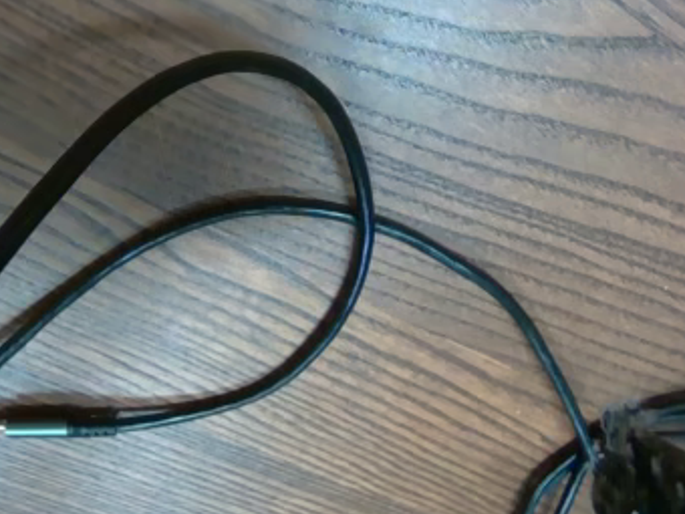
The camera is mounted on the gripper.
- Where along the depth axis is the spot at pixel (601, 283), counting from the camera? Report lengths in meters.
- 0.242 meters
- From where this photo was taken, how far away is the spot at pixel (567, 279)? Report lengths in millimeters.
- 238 millimeters
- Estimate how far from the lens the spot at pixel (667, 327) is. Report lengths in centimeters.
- 25.6 centimeters
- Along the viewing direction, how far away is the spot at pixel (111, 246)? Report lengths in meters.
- 0.200 meters
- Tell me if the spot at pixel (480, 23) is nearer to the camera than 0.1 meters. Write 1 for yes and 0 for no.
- 0
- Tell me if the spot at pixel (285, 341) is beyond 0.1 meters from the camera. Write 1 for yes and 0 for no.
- 1
